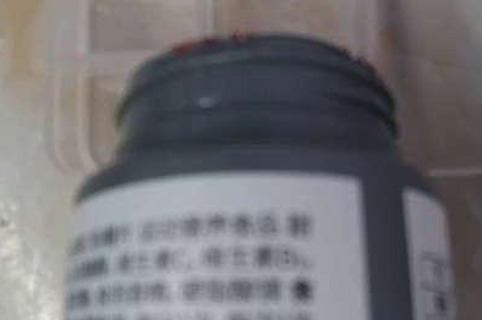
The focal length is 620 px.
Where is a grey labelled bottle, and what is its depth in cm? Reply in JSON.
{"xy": [259, 249], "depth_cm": 5.9}
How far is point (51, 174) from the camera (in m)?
0.144
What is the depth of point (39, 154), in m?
0.145
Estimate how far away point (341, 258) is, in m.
0.060
